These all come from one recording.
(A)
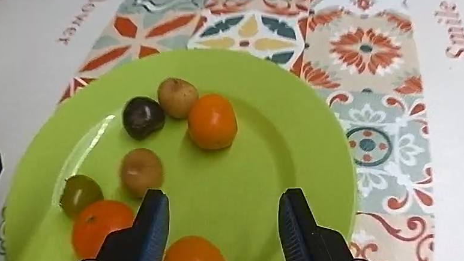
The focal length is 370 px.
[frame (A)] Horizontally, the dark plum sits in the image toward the left.
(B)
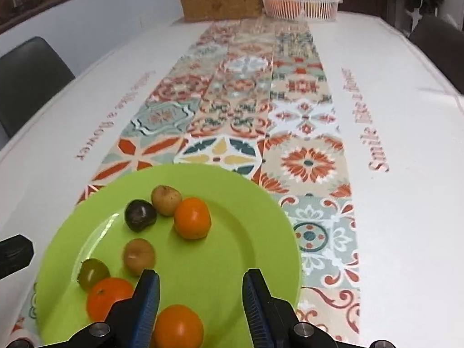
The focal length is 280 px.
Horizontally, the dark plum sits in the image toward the left.
